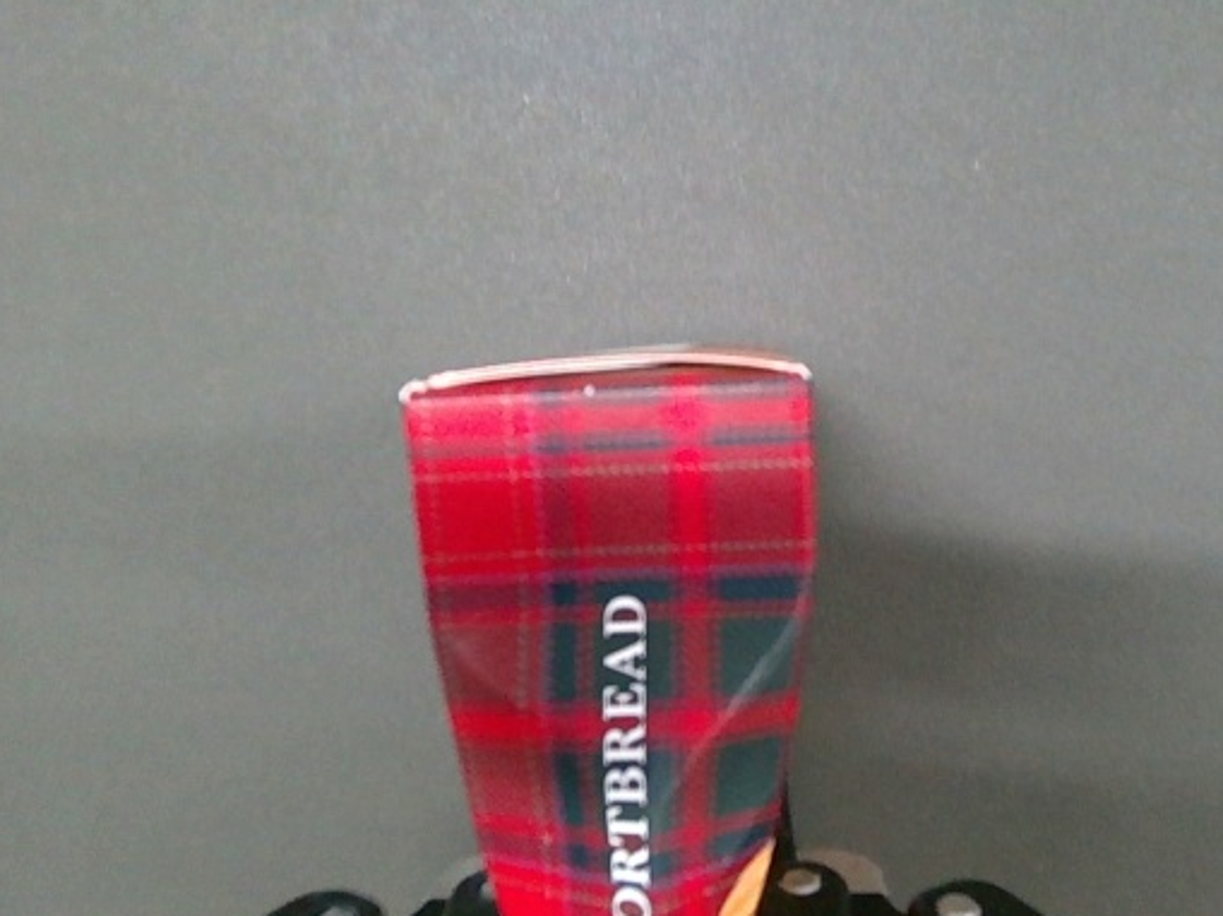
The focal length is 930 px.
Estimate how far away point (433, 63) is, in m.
0.188
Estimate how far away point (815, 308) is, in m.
0.194
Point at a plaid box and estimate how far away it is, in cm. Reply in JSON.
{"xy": [625, 482], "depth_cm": 9.5}
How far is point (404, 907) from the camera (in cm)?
22.1
